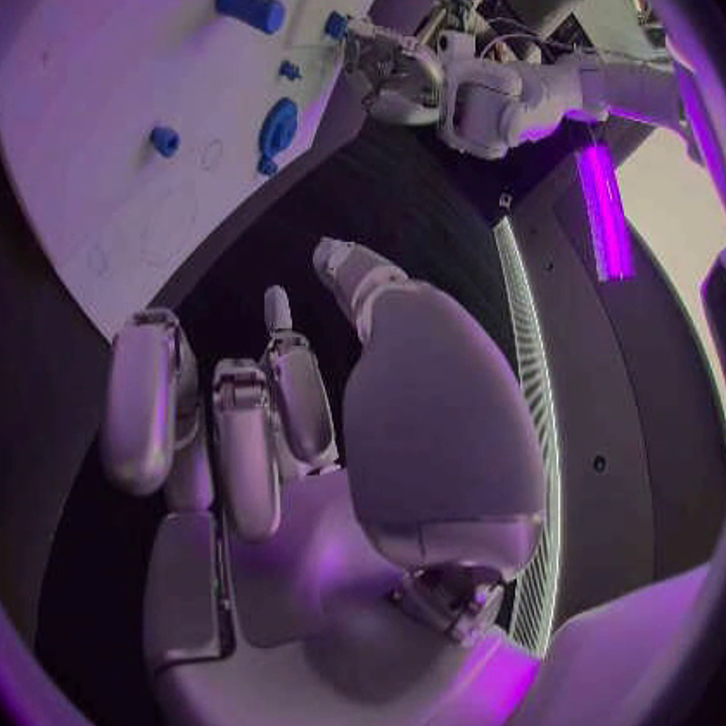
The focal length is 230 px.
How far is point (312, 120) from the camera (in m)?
0.310
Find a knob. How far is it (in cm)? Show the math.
Location: (277, 130)
Opposite edges: (260, 172), (291, 101)
Apparent span = √((291 − 260)² + (172 − 101)²) = 77 px
Actual span ≈ 8.0 cm
Depth = focal length × actual span ÷ apparent span = 230 × 8.0 ÷ 77 = 23.9 cm
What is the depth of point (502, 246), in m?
2.542
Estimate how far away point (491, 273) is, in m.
2.171
